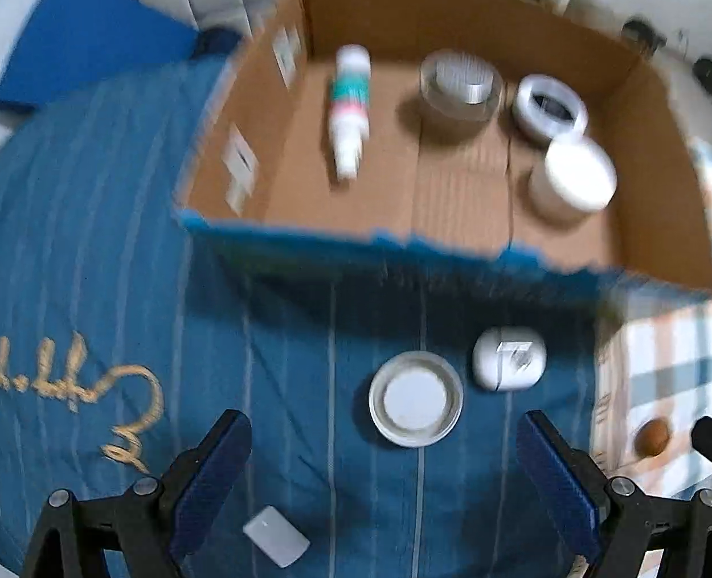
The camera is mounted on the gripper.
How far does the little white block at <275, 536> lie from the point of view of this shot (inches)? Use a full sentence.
The distance from the camera to the little white block at <275, 536> is 8.3 in.
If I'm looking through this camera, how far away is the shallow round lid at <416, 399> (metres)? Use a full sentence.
Along the camera's viewing axis, the shallow round lid at <416, 399> is 0.233 m out.
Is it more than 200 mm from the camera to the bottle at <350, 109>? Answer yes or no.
yes
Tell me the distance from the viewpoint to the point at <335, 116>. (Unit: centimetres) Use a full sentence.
Looking through the camera, the point at <335, 116> is about 26.1 cm away.
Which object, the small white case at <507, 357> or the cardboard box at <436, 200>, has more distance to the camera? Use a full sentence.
As for the small white case at <507, 357> and the cardboard box at <436, 200>, the farther away is the cardboard box.
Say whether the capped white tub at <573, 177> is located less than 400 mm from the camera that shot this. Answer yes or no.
yes
